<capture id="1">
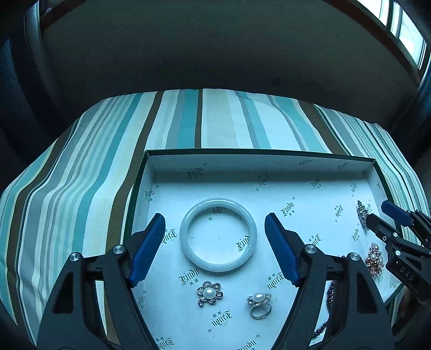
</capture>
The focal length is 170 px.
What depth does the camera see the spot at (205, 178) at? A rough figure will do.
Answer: Its depth is about 18 cm.
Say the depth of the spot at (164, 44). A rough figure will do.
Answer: That's 37 cm.
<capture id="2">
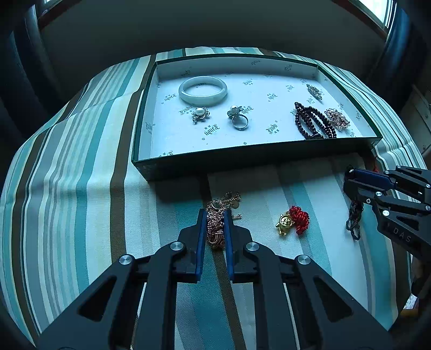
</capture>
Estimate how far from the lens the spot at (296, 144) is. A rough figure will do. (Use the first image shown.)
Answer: It's 22 cm away.
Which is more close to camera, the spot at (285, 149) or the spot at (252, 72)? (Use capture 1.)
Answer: It looks like the spot at (285, 149) is nearer.
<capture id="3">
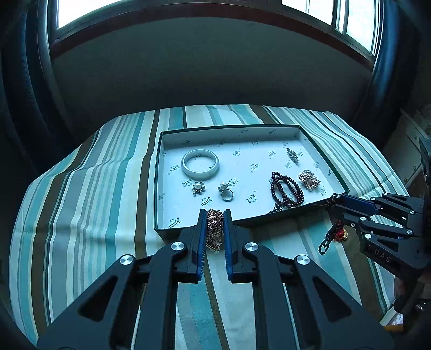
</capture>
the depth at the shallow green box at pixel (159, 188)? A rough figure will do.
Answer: 25 cm from the camera.
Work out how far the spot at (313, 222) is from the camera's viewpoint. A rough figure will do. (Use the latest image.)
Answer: About 23 cm.
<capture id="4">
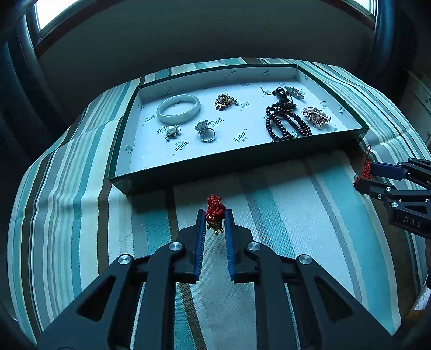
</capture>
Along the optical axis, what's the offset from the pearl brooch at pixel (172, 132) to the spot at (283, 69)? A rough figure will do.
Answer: Approximately 6 cm.
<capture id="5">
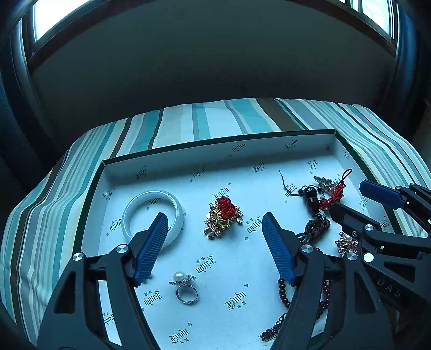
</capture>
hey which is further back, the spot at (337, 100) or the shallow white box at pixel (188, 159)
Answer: That's the spot at (337, 100).
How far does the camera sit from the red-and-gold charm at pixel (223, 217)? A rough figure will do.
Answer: Somewhere near 14 cm.
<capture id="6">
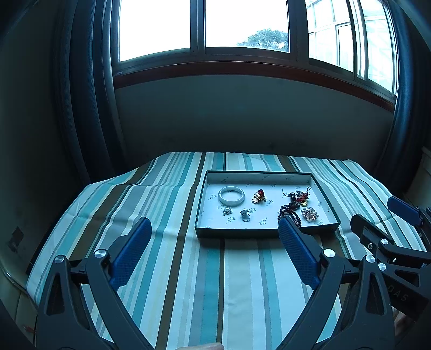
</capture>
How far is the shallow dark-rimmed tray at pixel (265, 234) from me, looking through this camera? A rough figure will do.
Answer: Approximately 30 cm.
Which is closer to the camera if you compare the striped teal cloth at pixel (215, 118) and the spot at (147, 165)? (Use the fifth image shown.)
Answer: The closer one is the spot at (147, 165).
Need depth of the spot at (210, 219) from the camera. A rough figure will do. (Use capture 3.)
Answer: It's 12 cm away.
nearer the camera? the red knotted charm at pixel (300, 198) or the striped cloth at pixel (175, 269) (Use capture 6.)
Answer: The striped cloth sits closer.
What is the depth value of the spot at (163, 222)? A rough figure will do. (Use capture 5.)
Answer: Roughly 10 cm from the viewpoint.
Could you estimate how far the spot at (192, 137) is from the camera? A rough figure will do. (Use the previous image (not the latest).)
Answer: 25 cm.
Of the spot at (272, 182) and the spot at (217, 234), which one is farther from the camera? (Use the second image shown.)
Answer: The spot at (272, 182).
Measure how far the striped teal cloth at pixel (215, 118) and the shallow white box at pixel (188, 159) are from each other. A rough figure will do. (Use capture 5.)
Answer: About 12 cm.
